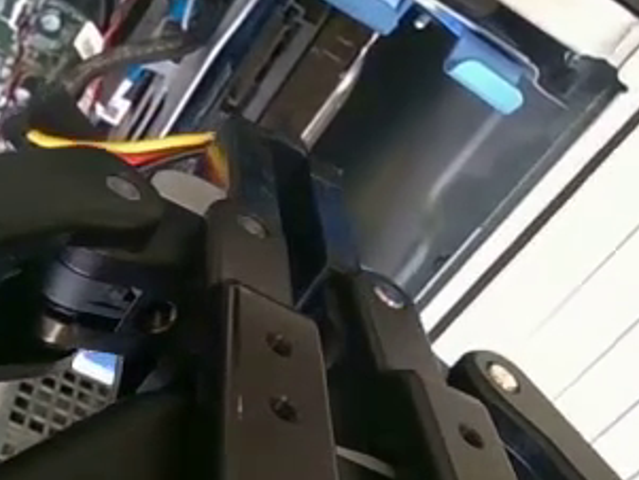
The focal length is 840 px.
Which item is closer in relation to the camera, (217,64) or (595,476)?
(595,476)

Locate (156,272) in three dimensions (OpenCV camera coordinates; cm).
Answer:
(-2.1, 0.4, 10.8)

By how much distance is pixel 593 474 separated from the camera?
10.8 centimetres

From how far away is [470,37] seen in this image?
17.0 centimetres

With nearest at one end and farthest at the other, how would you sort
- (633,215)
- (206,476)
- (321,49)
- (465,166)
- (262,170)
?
(206,476) < (262,170) < (321,49) < (465,166) < (633,215)

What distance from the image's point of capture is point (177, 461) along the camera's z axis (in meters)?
0.082

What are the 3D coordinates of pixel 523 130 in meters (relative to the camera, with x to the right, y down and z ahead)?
(0.045, -0.025, 0.193)

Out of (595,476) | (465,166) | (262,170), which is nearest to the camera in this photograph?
(595,476)

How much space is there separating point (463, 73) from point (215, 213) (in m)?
0.069

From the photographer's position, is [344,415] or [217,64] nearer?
[344,415]

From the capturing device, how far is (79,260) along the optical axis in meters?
0.103

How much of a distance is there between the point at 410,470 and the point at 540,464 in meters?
0.024

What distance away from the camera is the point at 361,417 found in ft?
0.352

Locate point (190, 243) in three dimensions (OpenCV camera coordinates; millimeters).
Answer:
(-18, 0, 115)

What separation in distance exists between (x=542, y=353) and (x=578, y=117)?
0.273 metres

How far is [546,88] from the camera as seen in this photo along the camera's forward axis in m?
0.176

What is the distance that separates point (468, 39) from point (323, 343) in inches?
3.11

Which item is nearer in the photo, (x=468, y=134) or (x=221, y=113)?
(x=221, y=113)

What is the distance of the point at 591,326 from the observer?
0.420m

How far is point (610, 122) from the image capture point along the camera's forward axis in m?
0.167

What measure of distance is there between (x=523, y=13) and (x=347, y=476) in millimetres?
95

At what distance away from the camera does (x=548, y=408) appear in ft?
0.387

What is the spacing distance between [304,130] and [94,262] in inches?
3.44
